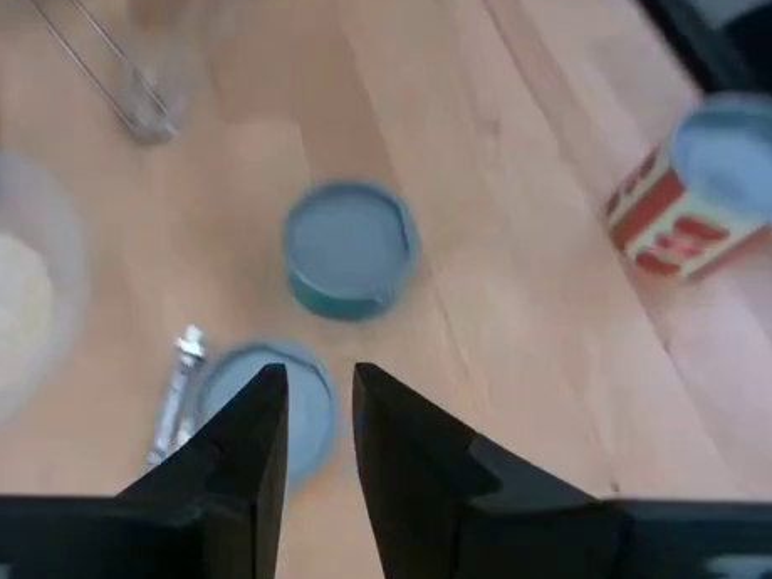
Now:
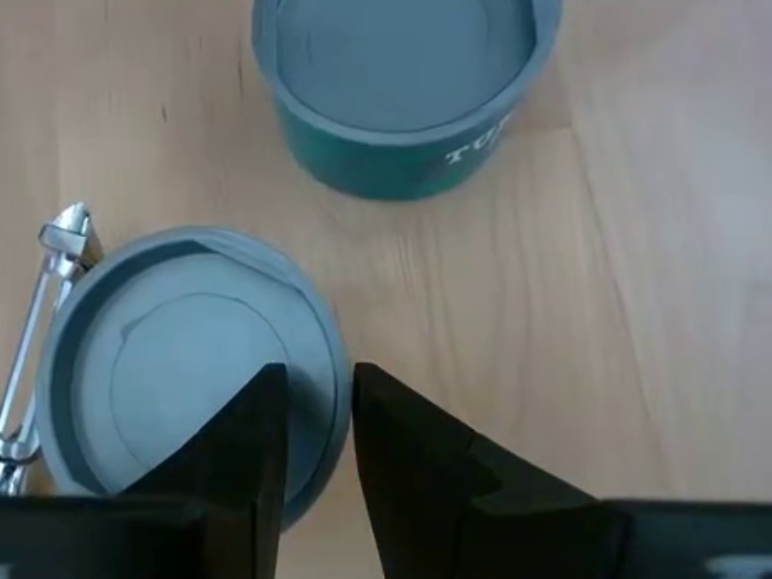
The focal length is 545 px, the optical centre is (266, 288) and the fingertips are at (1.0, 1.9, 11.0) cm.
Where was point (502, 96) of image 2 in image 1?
[398, 271]
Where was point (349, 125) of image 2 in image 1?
[327, 288]
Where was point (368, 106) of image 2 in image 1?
[337, 279]
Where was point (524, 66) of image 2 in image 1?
[405, 260]
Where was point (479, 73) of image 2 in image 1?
[384, 261]
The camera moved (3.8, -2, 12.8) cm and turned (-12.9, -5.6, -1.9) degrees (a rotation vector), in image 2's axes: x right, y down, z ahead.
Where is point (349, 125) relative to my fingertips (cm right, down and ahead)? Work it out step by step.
Match in image 1: (327, 288)
Lens distortion: small
With the camera's turn undone = (327, 288) rotated by (12.9, 5.6, 1.9) degrees = (386, 165)
Parallax in y = 165 - 125 = 40 px
Pixels from centre = 165 - 288 = -123 px
Depth = (focal length · move down - pixels from centre · move ahead) / parallax = (545 · (-2) - (-123) · 12.8) / 40 = (-1090 - (-1574.4)) / 40 = 484.4 / 40 = 12.1 cm
Right of the camera = (x - centre x) · depth / focal length = (349 - 266) · 12.1 / 545 = 1.8 cm
Down from the camera = (y - centre y) · depth / focal length = (125 - 288) · 12.1 / 545 = -3.6 cm
Offset = (right, down, depth) - fingertips = (1.8, -3.6, 12.1) - (1.0, 1.9, 11.0) = (0.8, -5.5, 1.1) cm
Would closing now pinch that exact spot? no
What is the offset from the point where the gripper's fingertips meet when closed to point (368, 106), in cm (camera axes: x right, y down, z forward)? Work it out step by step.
Match in image 1: (337, 279)
Lens distortion: small
With the camera's turn undone = (337, 279) rotated by (12.9, 5.6, 1.9) degrees = (398, 156)
Parallax in y = 156 - 106 = 50 px
Pixels from centre = 156 - 288 = -132 px
Depth = (focal length · move down - pixels from centre · move ahead) / parallax = (545 · (-2) - (-132) · 12.8) / 50 = (-1090 - (-1689.6)) / 50 = 599.6 / 50 = 12.0 cm
Right of the camera = (x - centre x) · depth / focal length = (368 - 266) · 12.0 / 545 = 2.2 cm
Down from the camera = (y - centre y) · depth / focal length = (106 - 288) · 12.0 / 545 = -4.0 cm
Offset = (right, down, depth) - fingertips = (2.2, -4.0, 12.0) - (1.0, 1.9, 11.0) = (1.2, -5.9, 1.0) cm
Would closing now pinch that exact spot? no
